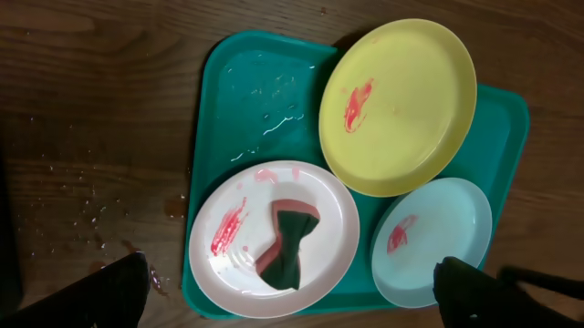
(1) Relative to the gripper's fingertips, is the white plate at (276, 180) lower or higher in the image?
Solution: higher
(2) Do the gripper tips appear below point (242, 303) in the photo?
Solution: no
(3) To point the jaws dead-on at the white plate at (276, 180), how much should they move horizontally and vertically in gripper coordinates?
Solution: 0.7 in left, 3.2 in down
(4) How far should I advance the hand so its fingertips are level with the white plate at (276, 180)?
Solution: about 8.1 in
